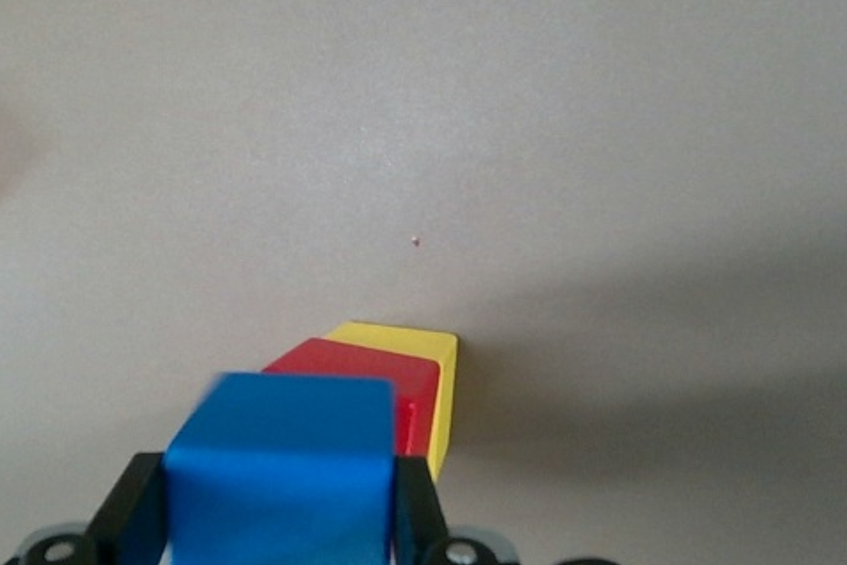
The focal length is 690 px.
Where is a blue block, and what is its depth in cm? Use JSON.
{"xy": [279, 462], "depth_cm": 14.1}
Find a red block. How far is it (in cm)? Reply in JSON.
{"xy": [414, 377], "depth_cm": 21.2}
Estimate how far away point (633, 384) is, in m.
0.267
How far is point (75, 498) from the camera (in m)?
0.346
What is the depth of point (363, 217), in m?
0.293
